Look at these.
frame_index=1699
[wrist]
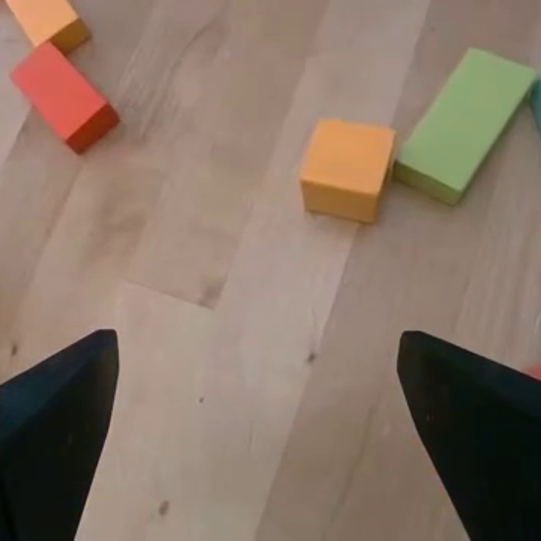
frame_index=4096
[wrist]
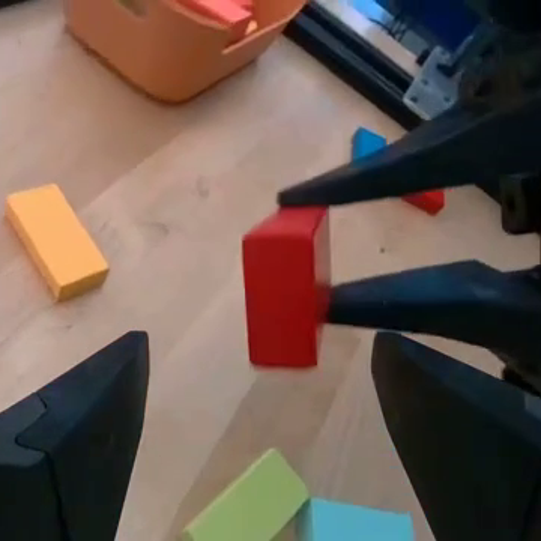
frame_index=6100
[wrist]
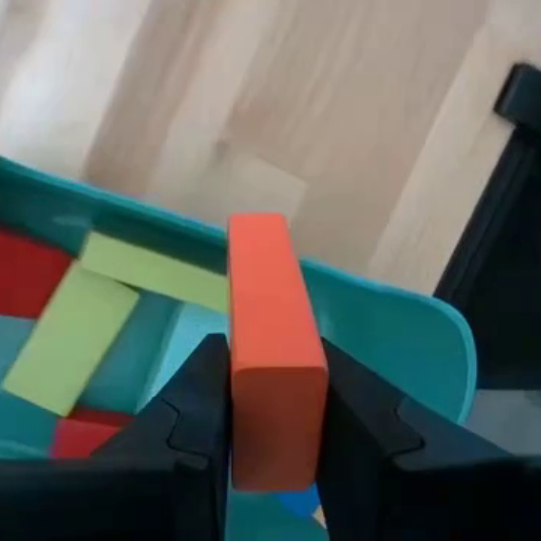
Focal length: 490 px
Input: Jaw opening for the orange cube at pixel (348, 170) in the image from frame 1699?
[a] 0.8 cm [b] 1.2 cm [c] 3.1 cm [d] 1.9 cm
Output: [c]
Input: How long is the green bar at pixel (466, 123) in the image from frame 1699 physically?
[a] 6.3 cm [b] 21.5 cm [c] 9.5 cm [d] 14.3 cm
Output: [a]
